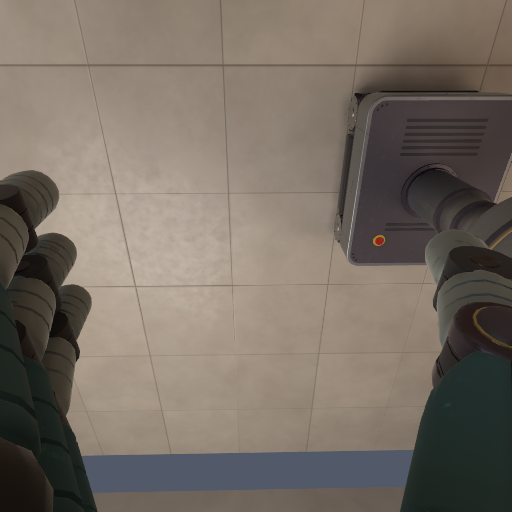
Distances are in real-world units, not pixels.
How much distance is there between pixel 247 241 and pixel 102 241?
69.4 centimetres

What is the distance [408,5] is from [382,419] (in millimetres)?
2340

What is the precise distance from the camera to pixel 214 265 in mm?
1706

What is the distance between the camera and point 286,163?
1458 millimetres

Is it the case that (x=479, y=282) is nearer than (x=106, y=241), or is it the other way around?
(x=479, y=282)

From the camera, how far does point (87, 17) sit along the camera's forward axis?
119.2 centimetres

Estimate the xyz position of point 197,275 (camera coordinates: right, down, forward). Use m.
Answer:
(-0.298, 0.099, 1.733)

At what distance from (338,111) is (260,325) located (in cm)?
115.2

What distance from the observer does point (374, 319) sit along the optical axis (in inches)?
74.78

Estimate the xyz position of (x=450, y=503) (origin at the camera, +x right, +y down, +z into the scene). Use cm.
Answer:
(4.3, 5.5, 7.6)

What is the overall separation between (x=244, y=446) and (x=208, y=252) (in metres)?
1.626

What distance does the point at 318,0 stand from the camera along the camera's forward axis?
1.180 m

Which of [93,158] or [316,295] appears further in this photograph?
[316,295]

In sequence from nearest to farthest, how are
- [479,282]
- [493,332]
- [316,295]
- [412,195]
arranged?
[493,332] < [479,282] < [412,195] < [316,295]

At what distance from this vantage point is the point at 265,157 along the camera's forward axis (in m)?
1.444

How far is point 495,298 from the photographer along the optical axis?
13.7cm

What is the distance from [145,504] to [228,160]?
277.2 cm

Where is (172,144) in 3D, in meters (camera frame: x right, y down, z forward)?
(-0.347, -0.463, 1.411)

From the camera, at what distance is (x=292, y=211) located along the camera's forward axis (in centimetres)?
156.9

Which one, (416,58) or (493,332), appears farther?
(416,58)

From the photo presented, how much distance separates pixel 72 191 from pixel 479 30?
1.728 metres

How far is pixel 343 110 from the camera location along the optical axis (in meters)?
1.357

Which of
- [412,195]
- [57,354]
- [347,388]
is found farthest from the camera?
[347,388]
